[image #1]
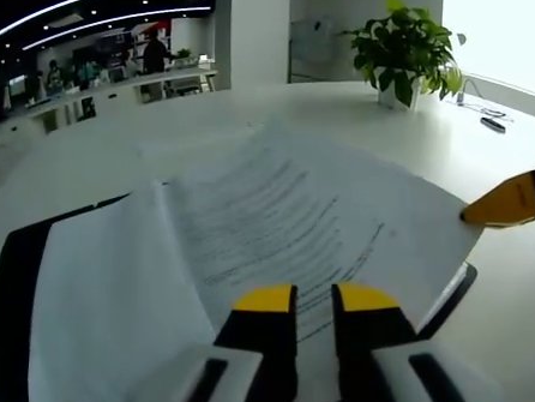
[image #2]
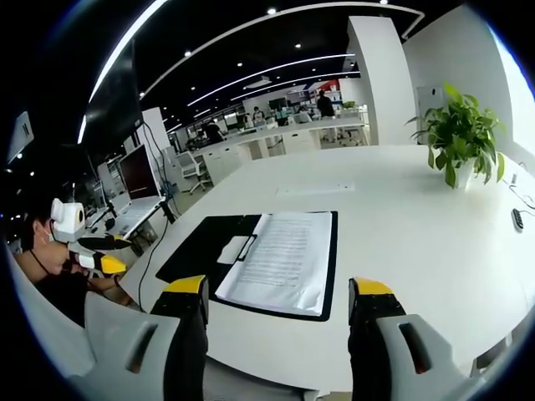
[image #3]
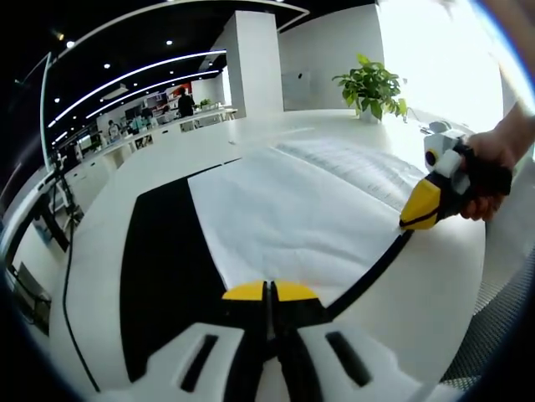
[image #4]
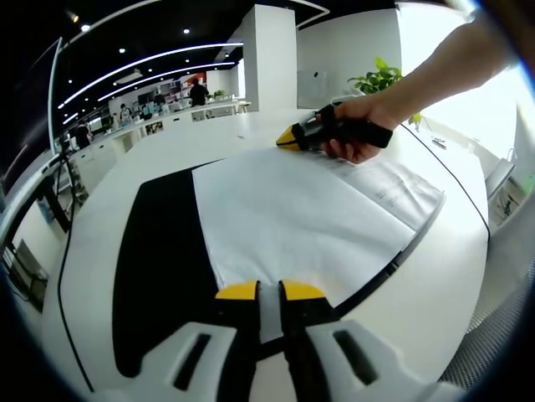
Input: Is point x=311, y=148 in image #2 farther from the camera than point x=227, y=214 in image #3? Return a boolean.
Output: true
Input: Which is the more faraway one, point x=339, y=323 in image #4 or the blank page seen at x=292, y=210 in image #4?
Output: the blank page seen at x=292, y=210 in image #4
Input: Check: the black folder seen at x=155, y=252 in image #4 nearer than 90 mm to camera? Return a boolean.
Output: false
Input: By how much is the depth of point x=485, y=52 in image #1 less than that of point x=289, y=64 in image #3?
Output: 1660 mm
